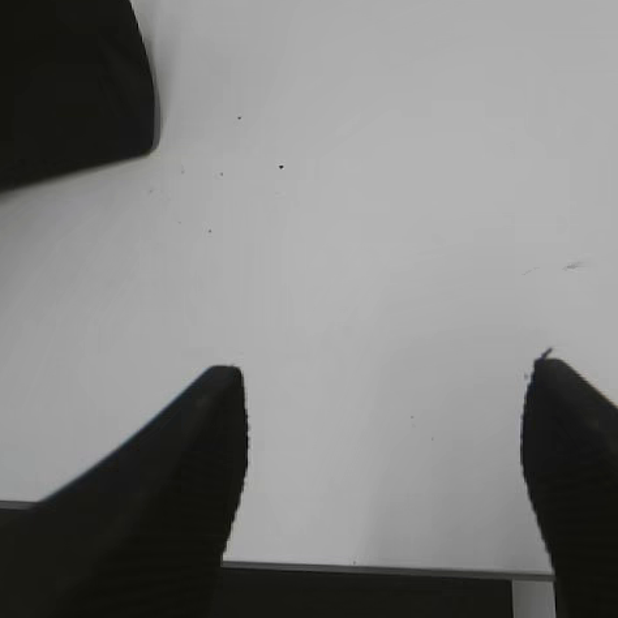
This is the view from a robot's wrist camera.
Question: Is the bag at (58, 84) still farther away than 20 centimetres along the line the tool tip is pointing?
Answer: Yes

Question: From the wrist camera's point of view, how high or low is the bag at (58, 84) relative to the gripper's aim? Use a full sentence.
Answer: The up/down offset of the bag at (58, 84) from the tool axis, in the gripper's own frame, is 1.2 centimetres up.

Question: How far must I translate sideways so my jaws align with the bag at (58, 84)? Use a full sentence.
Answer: The side-to-side move that centers the gripper on the bag at (58, 84) is 22.3 centimetres left.

